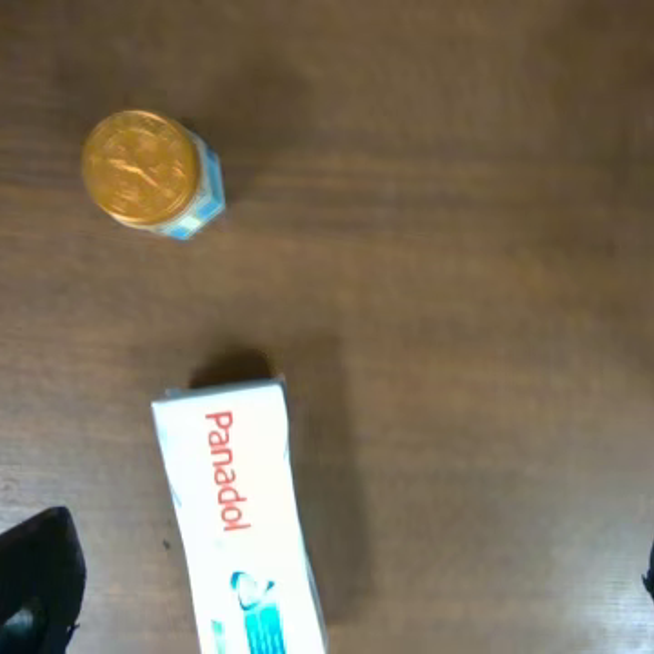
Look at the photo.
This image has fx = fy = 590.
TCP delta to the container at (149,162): 3.0 inches left, 1.4 inches up, 5.2 inches forward
